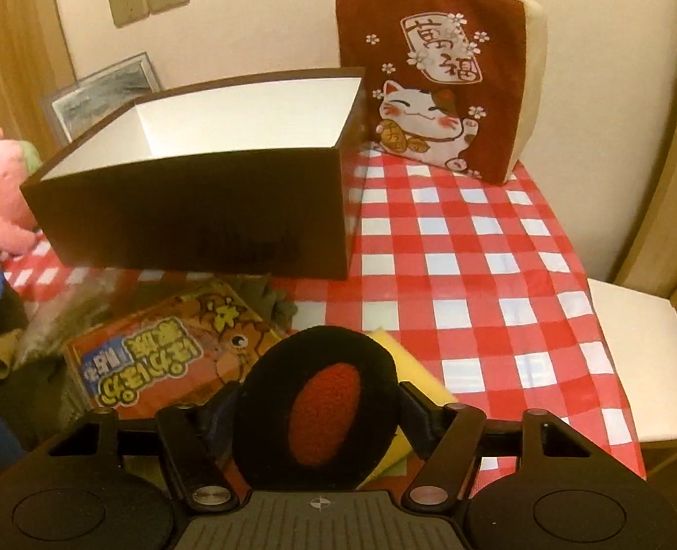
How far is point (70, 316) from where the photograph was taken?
0.24 metres

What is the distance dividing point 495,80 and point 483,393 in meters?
0.30

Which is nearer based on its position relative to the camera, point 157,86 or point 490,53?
point 490,53

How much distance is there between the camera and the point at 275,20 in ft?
1.72

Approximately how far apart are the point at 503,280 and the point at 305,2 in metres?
0.54

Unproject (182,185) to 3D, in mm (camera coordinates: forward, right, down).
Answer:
(256, -116, -69)

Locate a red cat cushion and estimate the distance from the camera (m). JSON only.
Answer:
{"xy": [433, 82], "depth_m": 0.363}

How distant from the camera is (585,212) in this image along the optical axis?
2.375ft

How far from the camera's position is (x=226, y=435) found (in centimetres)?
10.5

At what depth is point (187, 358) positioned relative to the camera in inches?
8.88

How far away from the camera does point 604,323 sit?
0.63 metres

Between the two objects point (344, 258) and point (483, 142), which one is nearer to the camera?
point (344, 258)

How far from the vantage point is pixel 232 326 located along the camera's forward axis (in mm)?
254

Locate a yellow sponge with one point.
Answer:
(399, 358)

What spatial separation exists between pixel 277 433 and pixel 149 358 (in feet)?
0.48

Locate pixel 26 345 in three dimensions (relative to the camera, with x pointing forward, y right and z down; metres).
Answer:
(0.215, -0.251, 0.052)

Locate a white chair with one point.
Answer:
(636, 363)

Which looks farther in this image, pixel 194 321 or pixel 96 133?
pixel 96 133

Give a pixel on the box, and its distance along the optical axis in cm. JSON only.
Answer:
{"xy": [197, 215], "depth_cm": 27.5}

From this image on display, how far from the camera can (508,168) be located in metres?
0.38

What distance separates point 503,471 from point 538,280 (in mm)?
176
